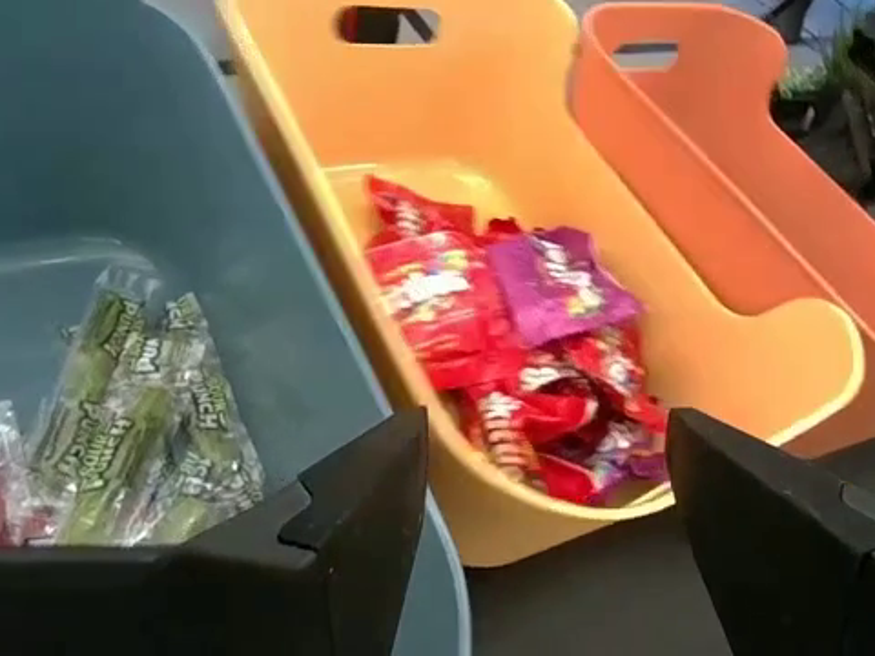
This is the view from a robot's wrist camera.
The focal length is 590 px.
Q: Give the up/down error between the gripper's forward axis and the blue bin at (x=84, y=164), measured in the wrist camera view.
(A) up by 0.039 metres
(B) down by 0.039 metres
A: A
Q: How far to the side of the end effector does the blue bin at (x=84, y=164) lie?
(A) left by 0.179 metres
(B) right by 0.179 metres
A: A
